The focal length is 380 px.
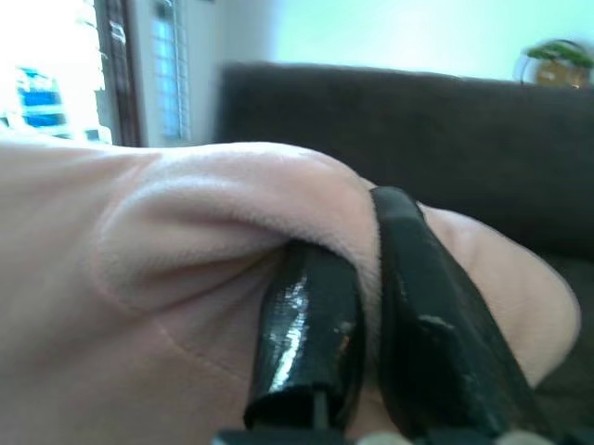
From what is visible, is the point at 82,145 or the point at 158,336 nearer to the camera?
the point at 158,336

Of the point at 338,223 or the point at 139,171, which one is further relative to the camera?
the point at 139,171

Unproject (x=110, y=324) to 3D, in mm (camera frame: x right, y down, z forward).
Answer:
(-41, 24, 80)

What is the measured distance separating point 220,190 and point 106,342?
4.5 cm

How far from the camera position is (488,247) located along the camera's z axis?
9.5 cm

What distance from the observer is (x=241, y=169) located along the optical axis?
0.242 ft

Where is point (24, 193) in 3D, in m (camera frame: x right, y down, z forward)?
(-0.078, -0.006, 0.105)

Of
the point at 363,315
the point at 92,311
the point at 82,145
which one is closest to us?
the point at 363,315

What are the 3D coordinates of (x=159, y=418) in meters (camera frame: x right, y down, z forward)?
(-0.031, 0.046, 0.083)

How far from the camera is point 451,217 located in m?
0.10

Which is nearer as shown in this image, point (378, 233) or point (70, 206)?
point (378, 233)

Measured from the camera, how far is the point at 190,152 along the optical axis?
0.286ft

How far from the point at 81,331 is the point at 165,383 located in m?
0.02

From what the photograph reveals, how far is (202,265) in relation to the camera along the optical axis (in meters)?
0.07

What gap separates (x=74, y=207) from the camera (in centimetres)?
9.7

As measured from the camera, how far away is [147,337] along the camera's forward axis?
7.9 centimetres

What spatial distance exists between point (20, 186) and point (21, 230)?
0.056 feet

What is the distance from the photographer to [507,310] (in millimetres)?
83

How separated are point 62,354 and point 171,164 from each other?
0.166 ft

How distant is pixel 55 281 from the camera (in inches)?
3.37

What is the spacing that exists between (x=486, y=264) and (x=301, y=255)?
52 millimetres

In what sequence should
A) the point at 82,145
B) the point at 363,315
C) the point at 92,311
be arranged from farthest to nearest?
the point at 82,145, the point at 92,311, the point at 363,315

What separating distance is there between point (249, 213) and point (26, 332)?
0.06 metres
